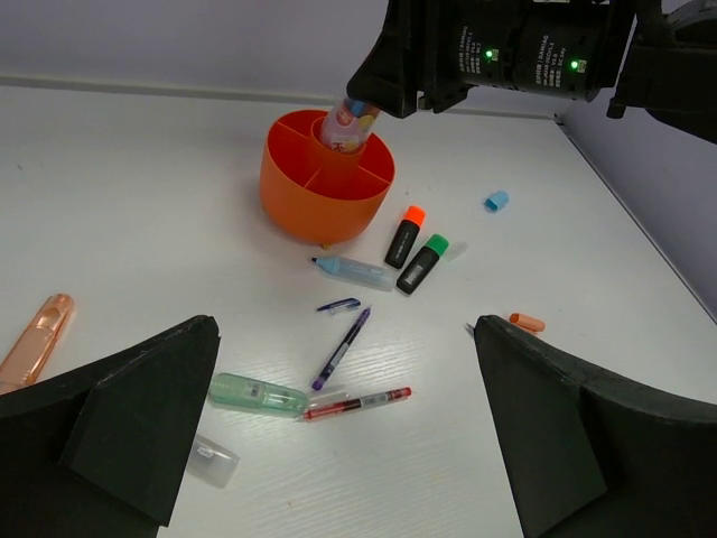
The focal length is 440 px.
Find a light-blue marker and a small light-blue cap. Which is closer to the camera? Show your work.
Light-blue marker: pixel (355, 271), depth ≈ 51.3 cm
Small light-blue cap: pixel (496, 201), depth ≈ 67.2 cm
Depths: 51.3 < 67.2
Closer: light-blue marker
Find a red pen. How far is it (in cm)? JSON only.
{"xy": [356, 404], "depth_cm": 42.5}
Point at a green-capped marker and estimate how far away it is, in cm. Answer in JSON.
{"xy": [421, 262], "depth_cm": 54.7}
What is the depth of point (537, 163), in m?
0.804
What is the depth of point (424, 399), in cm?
45.8
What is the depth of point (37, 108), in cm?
51.1
